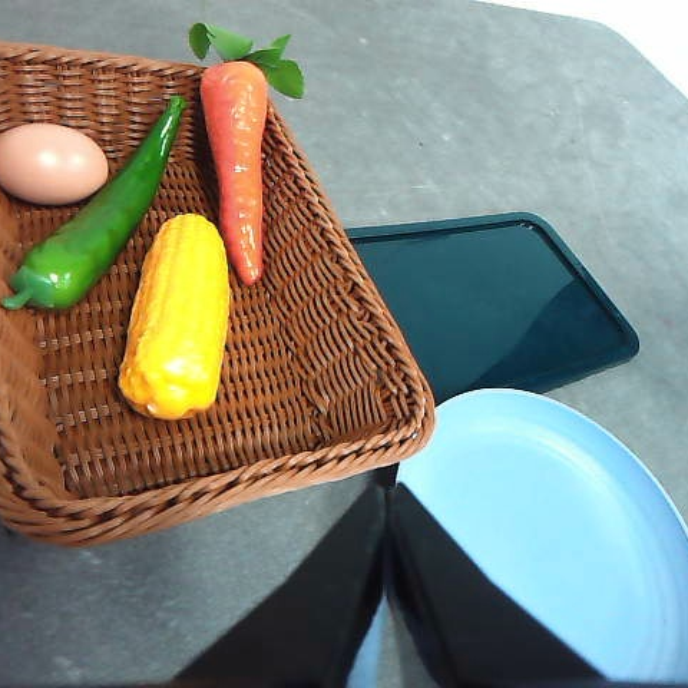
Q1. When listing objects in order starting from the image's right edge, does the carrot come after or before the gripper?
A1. after

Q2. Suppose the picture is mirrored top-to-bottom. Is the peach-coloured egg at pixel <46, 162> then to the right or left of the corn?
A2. left

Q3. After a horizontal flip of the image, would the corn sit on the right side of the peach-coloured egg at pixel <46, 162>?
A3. no

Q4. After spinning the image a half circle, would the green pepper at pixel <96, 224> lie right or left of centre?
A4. right

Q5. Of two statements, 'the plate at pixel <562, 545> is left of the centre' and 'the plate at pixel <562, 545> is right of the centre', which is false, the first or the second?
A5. the first

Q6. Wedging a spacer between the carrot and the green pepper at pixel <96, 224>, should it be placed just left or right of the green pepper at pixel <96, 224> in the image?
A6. right

